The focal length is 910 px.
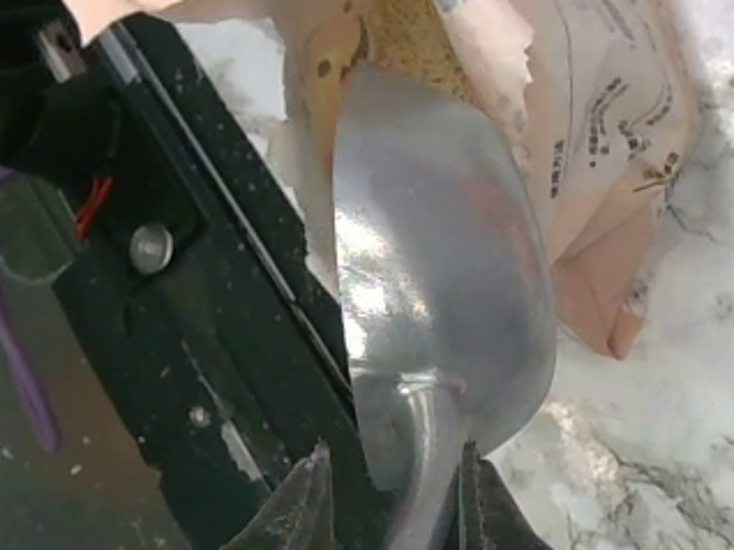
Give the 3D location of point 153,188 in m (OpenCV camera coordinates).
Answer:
(-0.122, -0.049, 0.540)

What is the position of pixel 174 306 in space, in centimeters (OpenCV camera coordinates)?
(-10.8, 1.9, 52.4)

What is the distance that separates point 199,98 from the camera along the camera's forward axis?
1.766 ft

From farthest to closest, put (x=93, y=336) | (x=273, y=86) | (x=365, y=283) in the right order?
(x=93, y=336) → (x=273, y=86) → (x=365, y=283)

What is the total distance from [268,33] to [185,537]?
278mm

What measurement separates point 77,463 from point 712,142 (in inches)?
15.59

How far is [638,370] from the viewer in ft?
1.278

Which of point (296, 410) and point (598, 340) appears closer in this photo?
point (598, 340)

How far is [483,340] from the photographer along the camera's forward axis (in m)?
0.167

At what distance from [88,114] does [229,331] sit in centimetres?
14.8

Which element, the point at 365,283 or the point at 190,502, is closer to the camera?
the point at 365,283

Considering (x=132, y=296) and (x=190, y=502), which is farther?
(x=132, y=296)

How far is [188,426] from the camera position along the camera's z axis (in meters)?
0.506

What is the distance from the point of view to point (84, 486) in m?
0.539

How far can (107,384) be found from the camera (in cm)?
54.1

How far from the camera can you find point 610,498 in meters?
0.387

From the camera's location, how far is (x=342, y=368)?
0.469 m

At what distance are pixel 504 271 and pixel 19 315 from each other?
48.2cm

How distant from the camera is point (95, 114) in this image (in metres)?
0.538

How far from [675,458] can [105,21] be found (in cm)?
28.6

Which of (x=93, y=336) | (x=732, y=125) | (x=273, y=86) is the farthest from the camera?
(x=93, y=336)

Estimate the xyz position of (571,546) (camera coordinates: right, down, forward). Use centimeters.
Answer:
(9.2, 12.2, 39.3)

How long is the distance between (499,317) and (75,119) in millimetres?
411
